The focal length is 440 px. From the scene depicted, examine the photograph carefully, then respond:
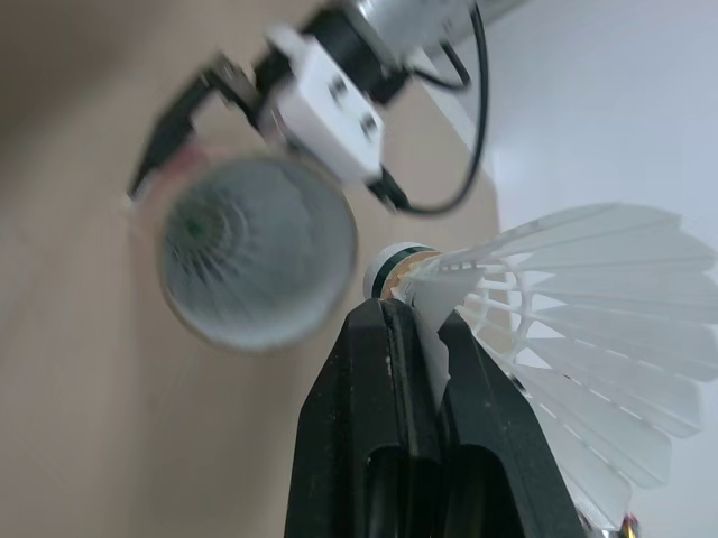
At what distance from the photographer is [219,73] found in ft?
0.69

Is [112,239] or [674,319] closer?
[674,319]

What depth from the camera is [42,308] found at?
20.3 cm

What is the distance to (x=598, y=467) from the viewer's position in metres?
0.10

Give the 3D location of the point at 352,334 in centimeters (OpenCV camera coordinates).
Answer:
(-0.1, 1.0, 7.2)

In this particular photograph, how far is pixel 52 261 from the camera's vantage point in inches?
8.32

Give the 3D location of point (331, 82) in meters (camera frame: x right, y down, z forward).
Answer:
(-0.011, -0.073, 0.170)

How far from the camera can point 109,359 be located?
0.729 ft

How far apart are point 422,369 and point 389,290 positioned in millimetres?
40

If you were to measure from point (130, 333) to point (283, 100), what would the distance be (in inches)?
6.10

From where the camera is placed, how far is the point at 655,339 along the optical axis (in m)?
0.10

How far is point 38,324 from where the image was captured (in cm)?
20.1

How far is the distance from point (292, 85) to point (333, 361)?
4.72 inches

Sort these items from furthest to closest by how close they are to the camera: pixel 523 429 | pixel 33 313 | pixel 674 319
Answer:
pixel 33 313 → pixel 674 319 → pixel 523 429

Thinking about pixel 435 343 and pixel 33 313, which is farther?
pixel 33 313

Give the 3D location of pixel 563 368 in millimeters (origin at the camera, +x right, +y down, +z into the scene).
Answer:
(50, 24, 107)

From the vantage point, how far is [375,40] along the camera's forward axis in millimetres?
207

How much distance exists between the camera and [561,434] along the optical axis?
0.347 ft

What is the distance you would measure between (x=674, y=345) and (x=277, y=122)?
14.0cm

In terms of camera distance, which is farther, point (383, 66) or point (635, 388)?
point (383, 66)

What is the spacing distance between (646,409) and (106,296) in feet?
0.78

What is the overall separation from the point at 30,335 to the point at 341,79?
178mm

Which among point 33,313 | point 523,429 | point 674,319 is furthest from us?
point 33,313
